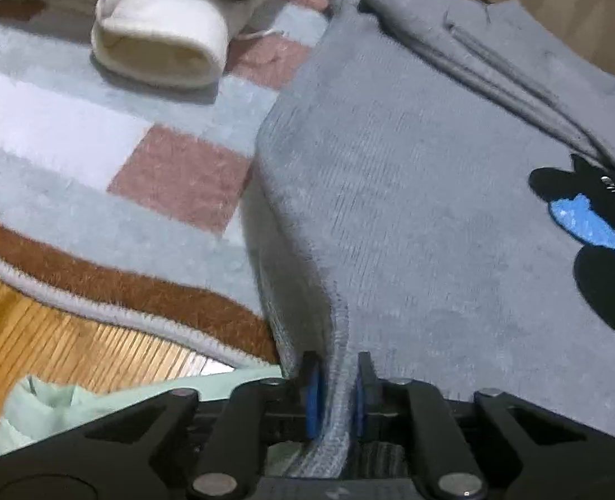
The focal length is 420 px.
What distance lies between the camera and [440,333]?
0.205 metres

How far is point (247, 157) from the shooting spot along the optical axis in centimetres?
25.4

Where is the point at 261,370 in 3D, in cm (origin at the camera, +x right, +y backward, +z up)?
(-2.2, -18.8, -5.5)

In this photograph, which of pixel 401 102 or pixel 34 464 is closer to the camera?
pixel 34 464

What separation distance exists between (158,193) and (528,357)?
23.3 centimetres

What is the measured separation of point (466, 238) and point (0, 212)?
28.1cm

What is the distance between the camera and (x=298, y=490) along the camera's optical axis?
5.9 cm

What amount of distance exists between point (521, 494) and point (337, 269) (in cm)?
16.2

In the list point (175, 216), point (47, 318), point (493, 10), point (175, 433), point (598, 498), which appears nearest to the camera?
point (598, 498)

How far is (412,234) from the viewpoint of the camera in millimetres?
235

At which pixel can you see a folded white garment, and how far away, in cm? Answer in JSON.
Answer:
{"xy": [163, 37], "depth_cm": 22.0}

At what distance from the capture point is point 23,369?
0.165m

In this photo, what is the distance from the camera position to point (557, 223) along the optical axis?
283 mm

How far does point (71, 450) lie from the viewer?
62 millimetres

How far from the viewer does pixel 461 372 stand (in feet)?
0.641

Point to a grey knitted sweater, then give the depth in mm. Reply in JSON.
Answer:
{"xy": [440, 190], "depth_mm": 264}

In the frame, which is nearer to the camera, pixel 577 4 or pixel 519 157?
pixel 519 157

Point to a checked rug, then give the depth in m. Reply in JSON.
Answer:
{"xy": [49, 104], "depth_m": 0.235}

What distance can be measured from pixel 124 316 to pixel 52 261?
0.052 m

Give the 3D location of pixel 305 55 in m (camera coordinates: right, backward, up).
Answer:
(-0.003, -0.320, 0.161)
